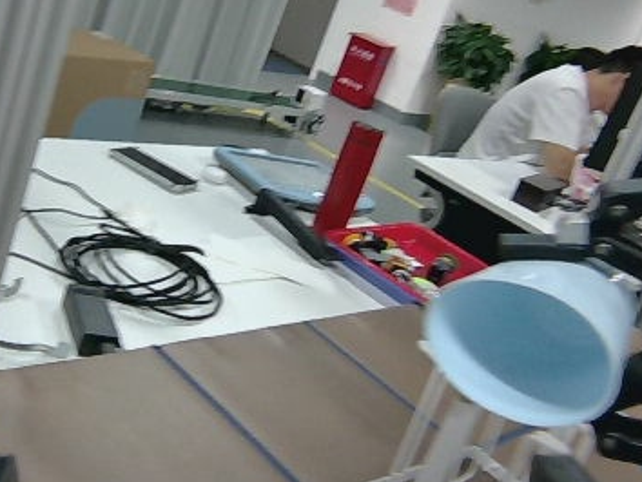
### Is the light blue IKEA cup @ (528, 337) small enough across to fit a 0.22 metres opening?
Yep.

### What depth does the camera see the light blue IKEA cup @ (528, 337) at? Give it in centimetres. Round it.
Seen from the camera, the light blue IKEA cup @ (528, 337) lies at a depth of 43 centimetres.

